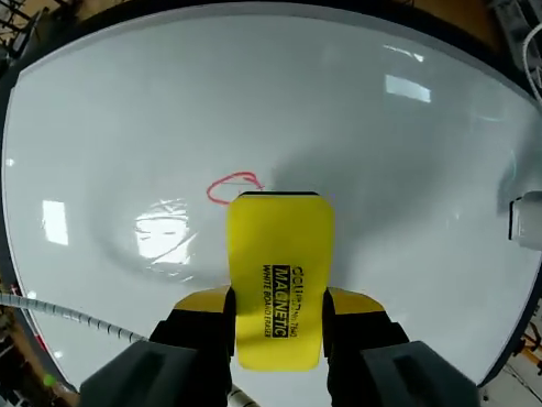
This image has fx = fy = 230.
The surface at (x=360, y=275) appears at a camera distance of 17.2 centimetres.
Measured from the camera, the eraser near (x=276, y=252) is 9.5 centimetres away.
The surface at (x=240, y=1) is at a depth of 13.8 centimetres.
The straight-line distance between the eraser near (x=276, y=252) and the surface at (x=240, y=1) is 19.5 centimetres.
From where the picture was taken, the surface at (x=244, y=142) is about 15.7 centimetres away.
